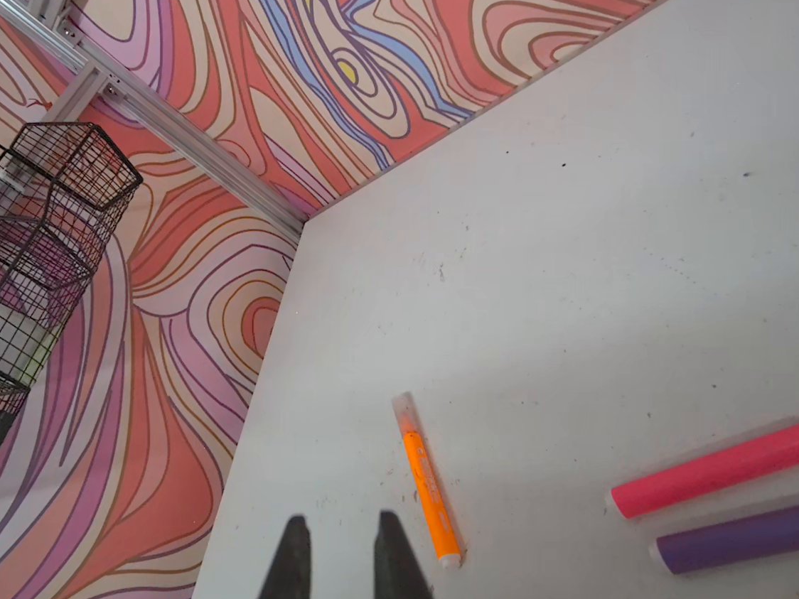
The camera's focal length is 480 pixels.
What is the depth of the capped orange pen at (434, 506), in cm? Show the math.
Real size: about 12.9 cm
Opposite edges: (398, 397), (454, 565)
Size in pixels = sqrt((454 - 398)^2 + (565 - 397)^2) = 177 px
Depth = focal length * real size / size in pixels = 480 * 12.9 / 177 = 35.0 cm
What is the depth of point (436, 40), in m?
0.563
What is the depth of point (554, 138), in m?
0.460
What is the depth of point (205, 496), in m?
0.630
